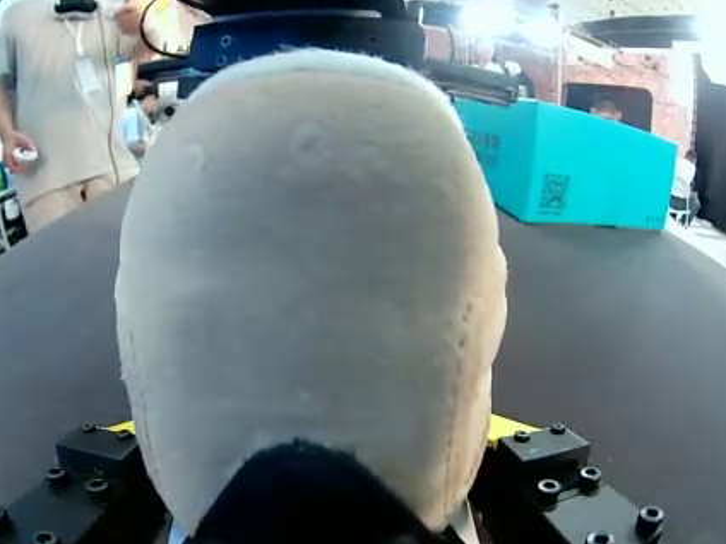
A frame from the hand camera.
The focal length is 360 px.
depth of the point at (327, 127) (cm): 4.9
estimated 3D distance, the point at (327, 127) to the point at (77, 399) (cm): 17.1
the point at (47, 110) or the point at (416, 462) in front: point at (416, 462)
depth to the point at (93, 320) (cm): 18.4
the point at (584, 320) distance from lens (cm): 20.6
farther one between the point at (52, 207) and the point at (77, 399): point at (52, 207)
